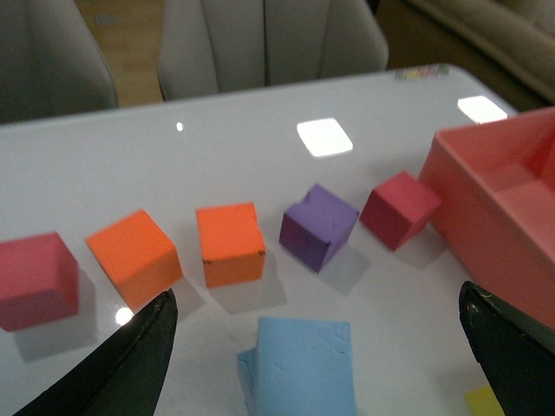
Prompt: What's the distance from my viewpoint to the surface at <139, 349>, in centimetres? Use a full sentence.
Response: The distance from the camera to the surface at <139, 349> is 7.7 cm.

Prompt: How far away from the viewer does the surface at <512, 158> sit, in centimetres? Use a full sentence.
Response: The surface at <512, 158> lies at roughly 53.7 cm from the camera.

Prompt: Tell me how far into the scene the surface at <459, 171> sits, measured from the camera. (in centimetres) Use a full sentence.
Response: In camera coordinates, the surface at <459, 171> has a depth of 39.9 cm.

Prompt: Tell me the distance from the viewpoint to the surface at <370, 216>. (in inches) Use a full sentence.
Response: Measured from the camera, the surface at <370, 216> is 16.4 in away.

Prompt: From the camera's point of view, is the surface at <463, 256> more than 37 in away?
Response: No.

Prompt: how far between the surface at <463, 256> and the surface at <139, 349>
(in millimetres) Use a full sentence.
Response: The distance from the surface at <463, 256> to the surface at <139, 349> is 429 mm.

